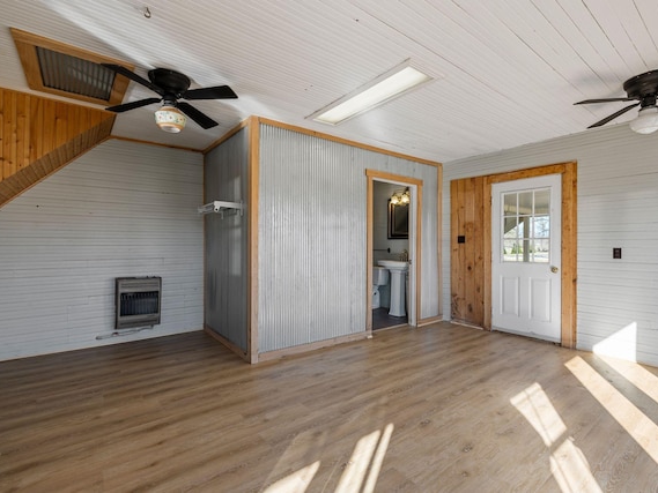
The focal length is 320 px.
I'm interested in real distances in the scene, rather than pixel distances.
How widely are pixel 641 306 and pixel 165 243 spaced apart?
617 cm

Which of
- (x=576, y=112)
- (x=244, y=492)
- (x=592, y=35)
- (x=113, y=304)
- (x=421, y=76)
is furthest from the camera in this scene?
(x=113, y=304)

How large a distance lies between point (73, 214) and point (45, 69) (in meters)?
1.99

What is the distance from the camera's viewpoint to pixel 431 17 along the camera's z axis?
6.75 ft

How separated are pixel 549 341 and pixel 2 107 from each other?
668 centimetres

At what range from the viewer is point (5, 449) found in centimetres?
212

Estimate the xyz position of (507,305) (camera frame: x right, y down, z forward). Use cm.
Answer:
(269, 89, 484)

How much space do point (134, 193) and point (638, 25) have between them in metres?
5.45

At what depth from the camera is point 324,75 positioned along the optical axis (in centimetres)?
278

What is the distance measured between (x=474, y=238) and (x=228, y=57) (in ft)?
14.3

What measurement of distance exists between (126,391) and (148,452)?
3.60 ft

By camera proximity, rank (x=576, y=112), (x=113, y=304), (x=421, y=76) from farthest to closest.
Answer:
(x=113, y=304), (x=576, y=112), (x=421, y=76)

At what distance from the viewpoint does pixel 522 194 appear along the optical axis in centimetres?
475

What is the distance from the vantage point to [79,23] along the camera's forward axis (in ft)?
6.93

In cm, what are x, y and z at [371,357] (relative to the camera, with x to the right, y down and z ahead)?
(51, 131, 381)

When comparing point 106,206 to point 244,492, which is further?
point 106,206

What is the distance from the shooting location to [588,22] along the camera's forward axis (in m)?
2.12

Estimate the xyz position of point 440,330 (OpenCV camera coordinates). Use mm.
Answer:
(1720, 1307, 4980)

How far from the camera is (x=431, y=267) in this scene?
18.0 feet

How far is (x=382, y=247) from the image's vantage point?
683 centimetres

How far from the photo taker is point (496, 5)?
6.41 feet

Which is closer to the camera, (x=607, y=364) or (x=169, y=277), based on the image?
(x=607, y=364)

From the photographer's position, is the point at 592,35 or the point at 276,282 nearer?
the point at 592,35
